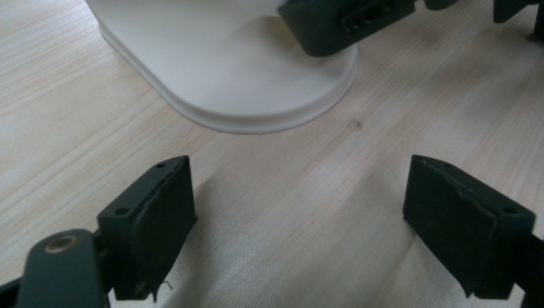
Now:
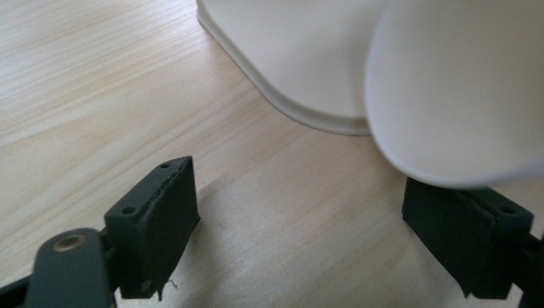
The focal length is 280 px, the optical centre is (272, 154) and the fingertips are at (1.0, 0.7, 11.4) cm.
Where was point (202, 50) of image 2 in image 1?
[107, 63]
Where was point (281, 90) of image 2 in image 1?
[187, 100]
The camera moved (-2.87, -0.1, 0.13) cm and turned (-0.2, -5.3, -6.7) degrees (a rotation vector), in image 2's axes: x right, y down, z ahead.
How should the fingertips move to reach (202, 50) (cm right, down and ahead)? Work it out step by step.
In image 1: (107, 63)
Lens distortion: small
With the camera's turn undone = (107, 63) rotated by (0.2, 5.3, 6.7) degrees = (151, 50)
Shift in x = 151 - 202 = -51 px
Pixels from centre = 151 - 272 = -121 px
Depth = (focal length * move right - pixels from centre * move ahead) / shift = (280 * (-2.87) - (-121) * 0.13) / (-51) = (-803.6 - (-15.73)) / (-51) = -787.87 / (-51) = 15.4 cm
Right of the camera = (x - centre x) * depth / focal length = (202 - 272) * 15.4 / 280 = -3.9 cm
Down from the camera = (y - centre y) * depth / focal length = (50 - 154) * 15.4 / 280 = -5.7 cm
From the fingertips = (right, down, depth) - fingertips = (-3.9, -5.7, 15.4) - (1.0, 0.7, 11.4) = (-4.9, -6.4, 4.0) cm
Is that point where the fingertips would close? no
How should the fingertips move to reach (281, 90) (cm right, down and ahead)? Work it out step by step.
In image 1: (187, 100)
Lens distortion: small
With the camera's turn undone = (187, 100) rotated by (0.2, 5.3, 6.7) degrees = (221, 92)
Shift in x = 221 - 281 = -60 px
Pixels from centre = 221 - 272 = -51 px
Depth = (focal length * move right - pixels from centre * move ahead) / shift = (280 * (-2.87) - (-51) * 0.13) / (-60) = (-803.6 - (-6.63)) / (-60) = -796.97 / (-60) = 13.3 cm
Right of the camera = (x - centre x) * depth / focal length = (281 - 272) * 13.3 / 280 = 0.4 cm
Down from the camera = (y - centre y) * depth / focal length = (90 - 154) * 13.3 / 280 = -3.0 cm
From the fingertips = (right, down, depth) - fingertips = (0.4, -3.0, 13.3) - (1.0, 0.7, 11.4) = (-0.6, -3.7, 1.9) cm
Is that point where the fingertips would close? no
